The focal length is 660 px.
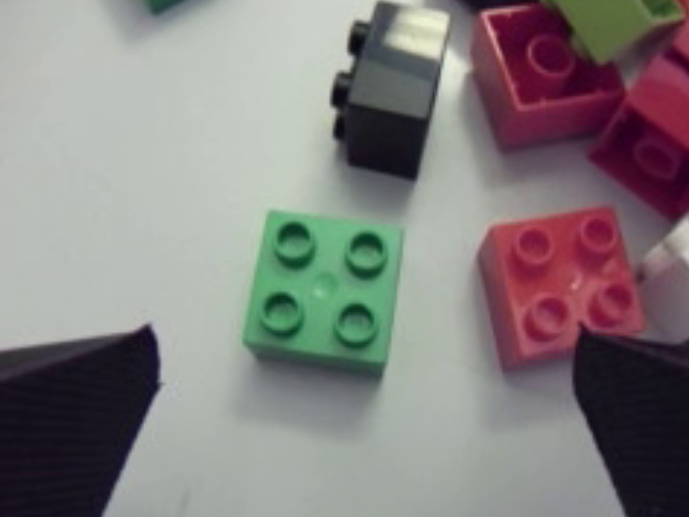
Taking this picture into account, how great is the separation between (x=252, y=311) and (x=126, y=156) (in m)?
0.066

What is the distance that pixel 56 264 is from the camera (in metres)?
0.166

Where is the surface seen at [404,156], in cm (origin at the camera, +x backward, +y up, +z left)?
(-16.1, 2.5, -1.5)

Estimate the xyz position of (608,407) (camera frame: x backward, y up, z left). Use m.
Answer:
(-0.098, -0.025, -0.042)

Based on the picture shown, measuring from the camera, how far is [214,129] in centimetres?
17.8

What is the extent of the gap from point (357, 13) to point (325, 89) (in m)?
0.029

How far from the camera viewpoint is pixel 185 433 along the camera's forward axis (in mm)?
153

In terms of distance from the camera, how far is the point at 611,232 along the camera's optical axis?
14.5 cm

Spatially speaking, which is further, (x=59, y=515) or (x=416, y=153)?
(x=416, y=153)

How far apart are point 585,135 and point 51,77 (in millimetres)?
161

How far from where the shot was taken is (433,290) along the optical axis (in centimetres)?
16.3

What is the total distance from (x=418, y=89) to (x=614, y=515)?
0.372ft

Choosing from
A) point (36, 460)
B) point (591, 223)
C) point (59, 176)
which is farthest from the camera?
point (59, 176)

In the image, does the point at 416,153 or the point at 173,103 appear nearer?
the point at 416,153

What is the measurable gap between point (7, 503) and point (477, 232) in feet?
0.425

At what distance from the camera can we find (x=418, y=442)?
0.499ft

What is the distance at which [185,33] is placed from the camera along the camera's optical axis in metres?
0.188

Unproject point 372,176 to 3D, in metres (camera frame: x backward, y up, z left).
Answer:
(-0.173, 0.021, -0.007)

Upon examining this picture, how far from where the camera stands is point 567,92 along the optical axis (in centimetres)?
16.9

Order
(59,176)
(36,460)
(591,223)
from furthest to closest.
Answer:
(59,176), (591,223), (36,460)

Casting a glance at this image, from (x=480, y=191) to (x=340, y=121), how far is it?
0.135 feet

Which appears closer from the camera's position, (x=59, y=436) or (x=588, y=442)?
(x=59, y=436)

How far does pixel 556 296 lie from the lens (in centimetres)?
13.9
